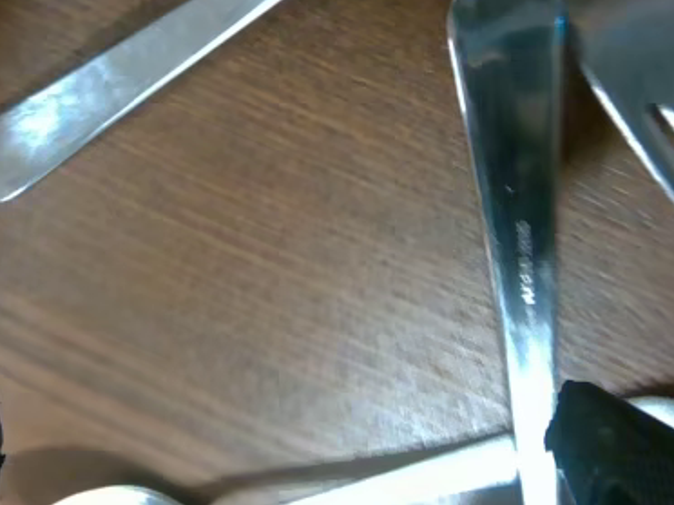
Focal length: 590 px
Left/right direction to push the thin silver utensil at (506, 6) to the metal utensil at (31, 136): left.
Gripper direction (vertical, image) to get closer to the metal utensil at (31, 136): up.
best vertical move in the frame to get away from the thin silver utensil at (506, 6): down
